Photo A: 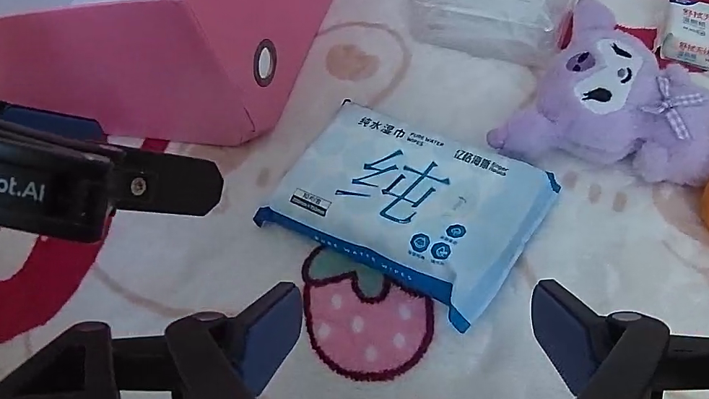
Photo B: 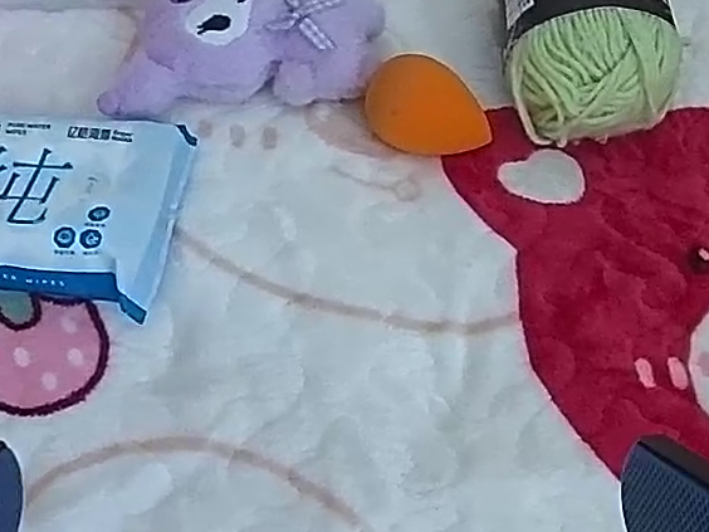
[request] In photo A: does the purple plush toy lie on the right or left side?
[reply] right
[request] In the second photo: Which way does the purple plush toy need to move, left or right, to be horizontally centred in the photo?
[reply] right
